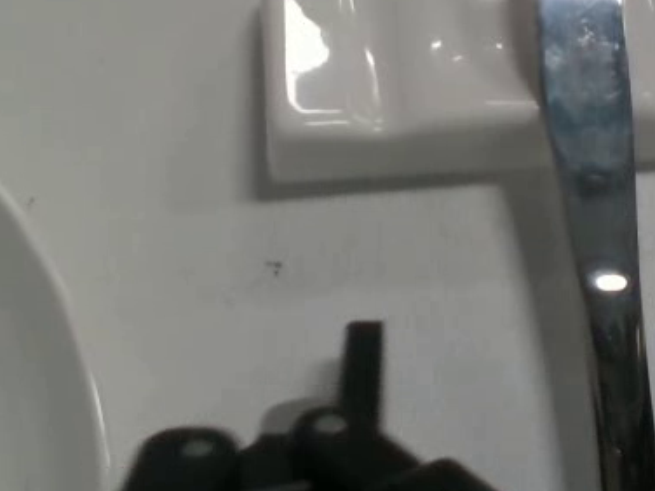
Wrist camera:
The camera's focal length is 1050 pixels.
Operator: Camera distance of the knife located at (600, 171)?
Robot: 20.2 cm
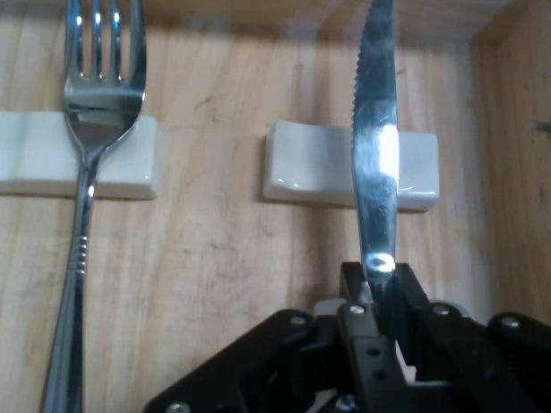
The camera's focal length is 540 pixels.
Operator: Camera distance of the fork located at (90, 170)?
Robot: 21.9 cm
